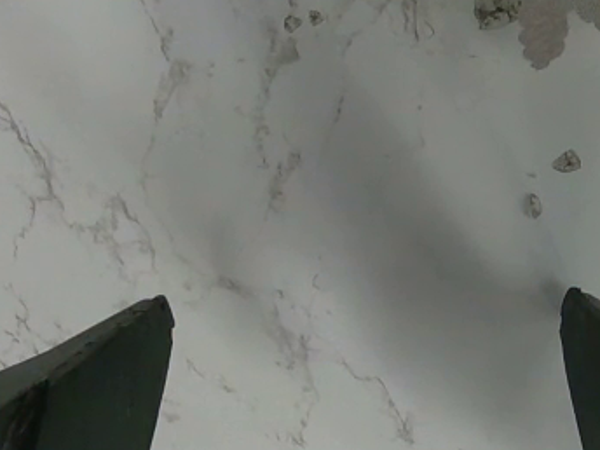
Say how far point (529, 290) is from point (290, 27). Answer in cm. About 7.8 centimeters.
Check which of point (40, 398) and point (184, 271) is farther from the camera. Point (184, 271).
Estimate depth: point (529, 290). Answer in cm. About 15.0 centimeters.
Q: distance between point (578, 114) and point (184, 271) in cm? About 10.4 centimeters.
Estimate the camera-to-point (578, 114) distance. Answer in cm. About 13.2 centimeters.
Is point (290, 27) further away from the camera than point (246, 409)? No.
